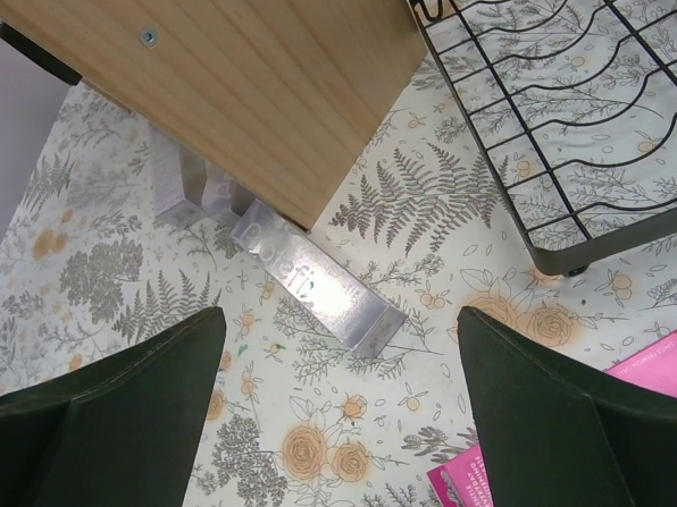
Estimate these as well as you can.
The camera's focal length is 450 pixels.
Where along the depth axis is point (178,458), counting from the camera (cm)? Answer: 10.8 centimetres
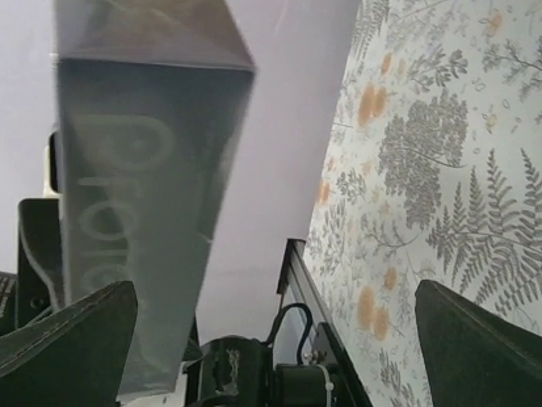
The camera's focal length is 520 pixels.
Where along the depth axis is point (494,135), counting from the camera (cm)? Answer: 31.0 centimetres
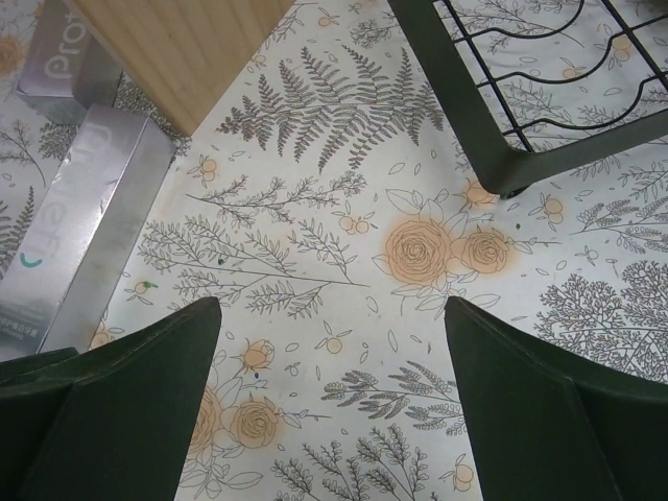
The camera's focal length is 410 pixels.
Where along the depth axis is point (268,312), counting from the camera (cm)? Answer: 25.4 centimetres
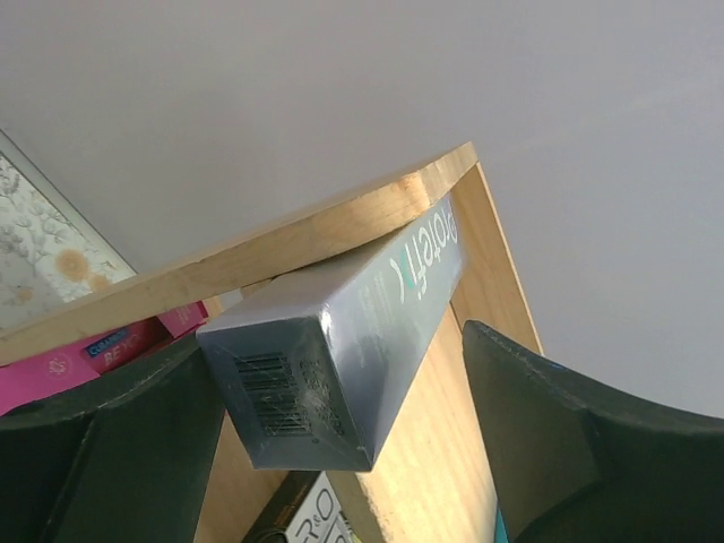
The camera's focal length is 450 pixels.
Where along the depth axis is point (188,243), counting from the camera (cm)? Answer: 57.0 centimetres
